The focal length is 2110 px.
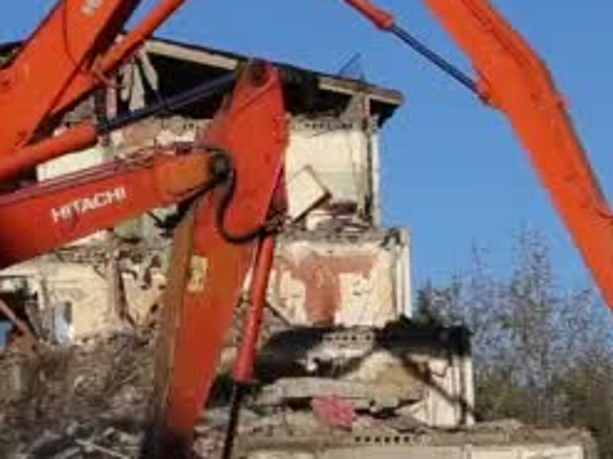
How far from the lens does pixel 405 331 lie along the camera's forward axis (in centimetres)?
3045

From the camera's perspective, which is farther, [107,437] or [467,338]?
[467,338]

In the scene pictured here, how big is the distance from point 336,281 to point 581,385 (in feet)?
50.8

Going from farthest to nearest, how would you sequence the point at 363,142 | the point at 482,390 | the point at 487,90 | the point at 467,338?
the point at 482,390
the point at 363,142
the point at 467,338
the point at 487,90

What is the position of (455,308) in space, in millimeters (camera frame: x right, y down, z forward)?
(3712, 1981, 52686)

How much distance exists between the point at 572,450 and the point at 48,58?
540 inches

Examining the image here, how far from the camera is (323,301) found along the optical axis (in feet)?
113

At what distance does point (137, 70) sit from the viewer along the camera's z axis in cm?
3515

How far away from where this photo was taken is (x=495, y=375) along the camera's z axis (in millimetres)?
50431

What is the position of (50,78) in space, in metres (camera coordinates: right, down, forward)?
(-1.58, -0.94, 13.08)

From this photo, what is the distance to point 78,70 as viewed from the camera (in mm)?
13188

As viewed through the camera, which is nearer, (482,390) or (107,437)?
(107,437)

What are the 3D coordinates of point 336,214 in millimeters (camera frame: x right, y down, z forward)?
(507, -253, 36038)

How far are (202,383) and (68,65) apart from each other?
7.47 ft

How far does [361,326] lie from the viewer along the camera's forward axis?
107ft

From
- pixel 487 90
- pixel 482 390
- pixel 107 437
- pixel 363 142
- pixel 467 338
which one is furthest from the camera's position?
pixel 482 390

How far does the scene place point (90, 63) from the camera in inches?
523

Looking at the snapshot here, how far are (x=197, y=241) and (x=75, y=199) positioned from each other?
1762 millimetres

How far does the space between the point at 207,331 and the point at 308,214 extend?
22.2 meters

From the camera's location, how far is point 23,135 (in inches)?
511

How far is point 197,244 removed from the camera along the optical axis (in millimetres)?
13635

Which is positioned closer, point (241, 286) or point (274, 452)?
point (241, 286)

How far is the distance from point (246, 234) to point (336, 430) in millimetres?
11919
